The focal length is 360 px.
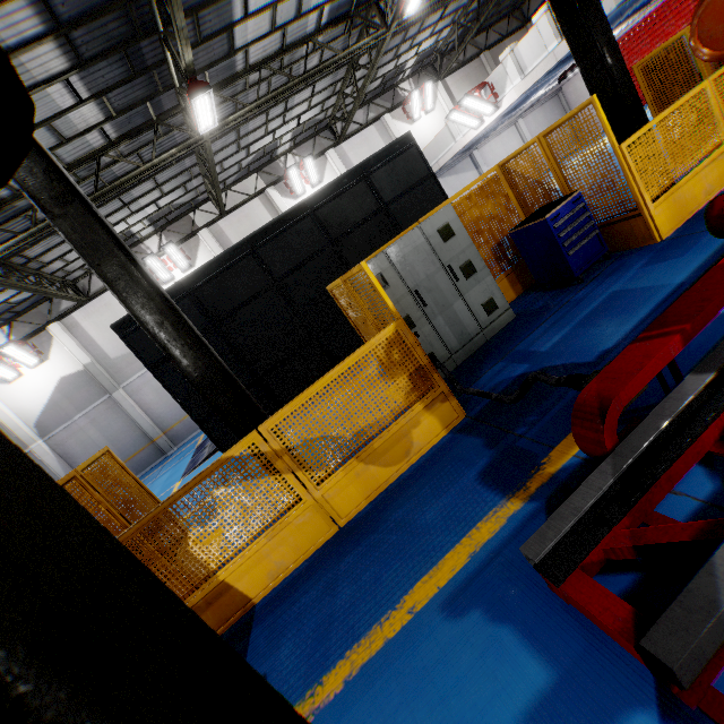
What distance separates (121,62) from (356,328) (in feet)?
29.3

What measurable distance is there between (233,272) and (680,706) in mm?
10288

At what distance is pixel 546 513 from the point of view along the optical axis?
8.84 feet

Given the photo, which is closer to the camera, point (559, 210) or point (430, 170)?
point (559, 210)

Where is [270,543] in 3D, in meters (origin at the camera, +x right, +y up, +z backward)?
(-0.98, -1.96, -3.91)

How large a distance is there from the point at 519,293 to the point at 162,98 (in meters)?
11.3

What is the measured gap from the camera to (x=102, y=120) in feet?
31.8

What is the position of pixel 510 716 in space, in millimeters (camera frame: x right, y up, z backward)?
(758, -1808, -1846)

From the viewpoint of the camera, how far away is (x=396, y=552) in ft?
10.7

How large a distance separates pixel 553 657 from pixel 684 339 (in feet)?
7.30

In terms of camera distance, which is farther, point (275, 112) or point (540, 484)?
point (275, 112)

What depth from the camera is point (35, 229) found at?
10.2 metres

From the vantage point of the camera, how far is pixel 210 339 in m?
9.70

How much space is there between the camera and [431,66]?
837 inches

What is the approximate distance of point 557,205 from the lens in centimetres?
554

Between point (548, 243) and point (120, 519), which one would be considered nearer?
point (120, 519)

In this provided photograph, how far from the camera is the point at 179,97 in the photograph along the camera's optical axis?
34.5 ft

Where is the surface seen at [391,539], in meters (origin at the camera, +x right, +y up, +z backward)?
(0.29, -1.69, -3.46)

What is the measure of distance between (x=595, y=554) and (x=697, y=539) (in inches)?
19.0

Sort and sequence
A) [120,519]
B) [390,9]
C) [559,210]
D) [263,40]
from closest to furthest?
[120,519]
[559,210]
[263,40]
[390,9]

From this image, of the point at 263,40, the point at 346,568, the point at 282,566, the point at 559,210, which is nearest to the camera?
the point at 346,568

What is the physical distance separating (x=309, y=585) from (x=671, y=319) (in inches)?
154

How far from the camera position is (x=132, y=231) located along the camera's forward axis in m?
16.4
